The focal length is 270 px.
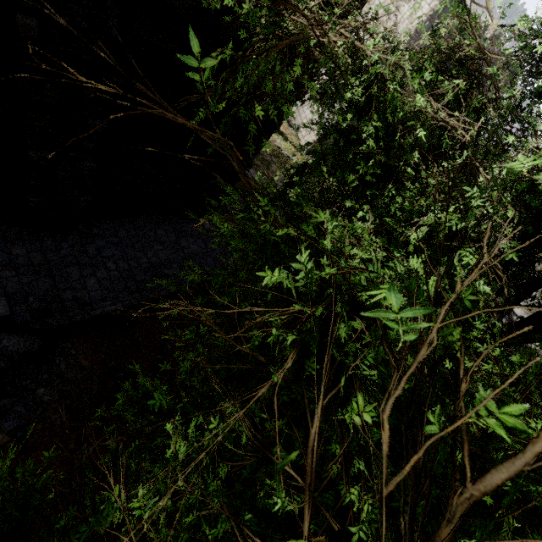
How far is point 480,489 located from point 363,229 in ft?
5.57

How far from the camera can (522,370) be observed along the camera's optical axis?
708 mm

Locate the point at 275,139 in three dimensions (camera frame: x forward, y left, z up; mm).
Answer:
(20031, -344, 9734)

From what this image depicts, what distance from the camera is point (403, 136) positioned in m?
3.56

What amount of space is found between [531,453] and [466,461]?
0.21 m

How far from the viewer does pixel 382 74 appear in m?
2.78

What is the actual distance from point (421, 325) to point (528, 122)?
18.4 feet

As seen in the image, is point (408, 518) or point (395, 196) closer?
point (408, 518)

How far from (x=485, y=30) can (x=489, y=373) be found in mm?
23475

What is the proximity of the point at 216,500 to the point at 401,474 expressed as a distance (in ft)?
2.33

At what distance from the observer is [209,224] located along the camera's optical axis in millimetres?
11602

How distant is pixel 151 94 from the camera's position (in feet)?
4.37

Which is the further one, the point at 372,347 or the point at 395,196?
the point at 395,196

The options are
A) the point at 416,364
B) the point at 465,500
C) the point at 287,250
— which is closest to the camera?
the point at 416,364

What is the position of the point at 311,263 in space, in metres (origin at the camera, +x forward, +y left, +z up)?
(1.21, -0.18, 0.03)

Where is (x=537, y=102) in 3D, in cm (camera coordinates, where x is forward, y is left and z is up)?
(488, -480, 303)

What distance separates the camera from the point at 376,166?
125 inches

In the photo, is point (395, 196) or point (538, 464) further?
point (395, 196)

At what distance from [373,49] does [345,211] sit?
1701mm

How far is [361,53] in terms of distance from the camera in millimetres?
2910

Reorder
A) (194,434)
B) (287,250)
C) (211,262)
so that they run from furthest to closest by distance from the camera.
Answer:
(211,262), (287,250), (194,434)

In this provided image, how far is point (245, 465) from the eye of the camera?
1.24m

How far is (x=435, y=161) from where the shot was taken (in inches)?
149
